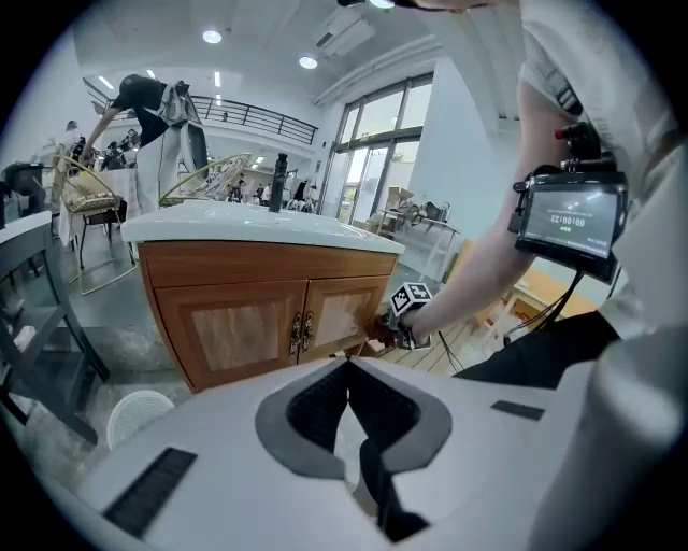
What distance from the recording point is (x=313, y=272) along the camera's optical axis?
328mm

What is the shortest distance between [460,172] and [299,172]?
16.305 ft

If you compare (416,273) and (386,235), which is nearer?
(416,273)

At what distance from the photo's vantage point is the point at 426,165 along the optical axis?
2213 mm

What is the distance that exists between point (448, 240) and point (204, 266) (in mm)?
2323

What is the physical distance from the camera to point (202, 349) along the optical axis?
246 millimetres

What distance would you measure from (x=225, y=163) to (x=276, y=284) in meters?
0.642

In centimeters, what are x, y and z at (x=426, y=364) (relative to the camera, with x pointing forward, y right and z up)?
(93.2, 54.6, -58.0)

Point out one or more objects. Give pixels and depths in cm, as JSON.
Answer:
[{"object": "wooden cabinet", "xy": [268, 316], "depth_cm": 31.0}]

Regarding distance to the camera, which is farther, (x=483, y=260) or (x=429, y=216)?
(x=429, y=216)

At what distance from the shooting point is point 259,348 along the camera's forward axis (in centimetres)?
33.0

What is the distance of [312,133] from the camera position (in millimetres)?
4498

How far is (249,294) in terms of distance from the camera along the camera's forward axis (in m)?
0.267

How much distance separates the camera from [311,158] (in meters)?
4.793

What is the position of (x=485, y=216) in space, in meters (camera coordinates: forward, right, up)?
(1.676, 1.874, 0.795)

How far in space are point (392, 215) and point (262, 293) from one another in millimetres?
2534

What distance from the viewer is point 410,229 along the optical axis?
228.5cm

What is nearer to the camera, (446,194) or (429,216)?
(429,216)
